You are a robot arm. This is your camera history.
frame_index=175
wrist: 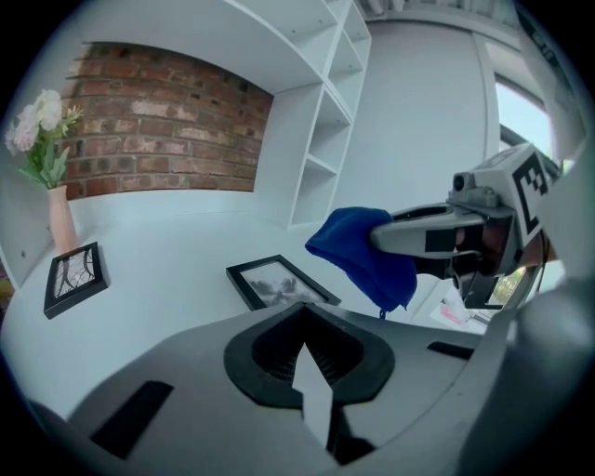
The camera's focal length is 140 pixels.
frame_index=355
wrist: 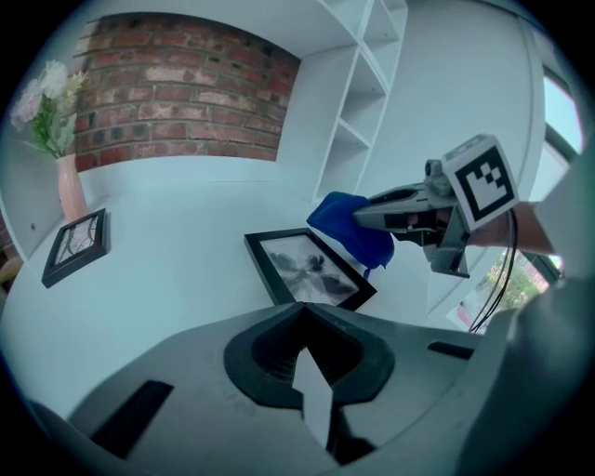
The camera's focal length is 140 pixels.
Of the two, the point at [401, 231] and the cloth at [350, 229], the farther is the cloth at [350, 229].
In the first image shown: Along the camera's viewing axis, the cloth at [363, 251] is 0.12m out.
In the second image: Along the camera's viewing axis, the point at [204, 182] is 0.36m out.
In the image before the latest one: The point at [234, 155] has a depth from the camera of 0.50m.
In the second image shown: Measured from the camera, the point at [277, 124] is 0.49m away.
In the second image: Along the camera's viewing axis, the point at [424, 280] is 0.23m out.
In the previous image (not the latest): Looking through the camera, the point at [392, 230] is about 0.11m away.
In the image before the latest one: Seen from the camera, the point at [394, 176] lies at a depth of 0.72m.
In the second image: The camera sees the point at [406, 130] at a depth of 0.56m.
